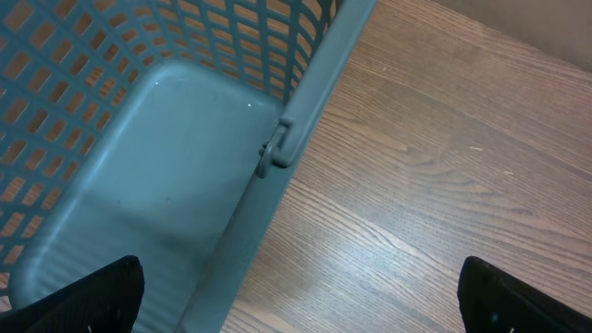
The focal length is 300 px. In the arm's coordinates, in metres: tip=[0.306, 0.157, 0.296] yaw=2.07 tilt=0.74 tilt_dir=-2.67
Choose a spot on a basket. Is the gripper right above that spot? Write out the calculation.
Basket: at (165, 92)
Where the gripper would land: (290, 259)
Error right in the picture ~ -0.178 m
Error up in the picture ~ 0.221 m
Picture right, in the arm's axes = (cos(yaw), sin(yaw)) = (cos(2.07), sin(2.07)) = (-0.479, 0.878)
Picture up, in the arm's axes = (-sin(yaw), cos(yaw)) = (-0.878, -0.479)
Move = error right * picture right + error up * picture up = -0.178 * (-0.479, 0.878) + 0.221 * (-0.878, -0.479) = (-0.109, -0.262) m
Goal = tip + move = (0.306, 0.157) + (-0.109, -0.262) = (0.197, -0.105) m
Distance to move = sqrt((-0.109)**2 + (-0.262)**2) = 0.284 m
Lined up (within 0.02 m)? 0.284 >= 0.02, so no
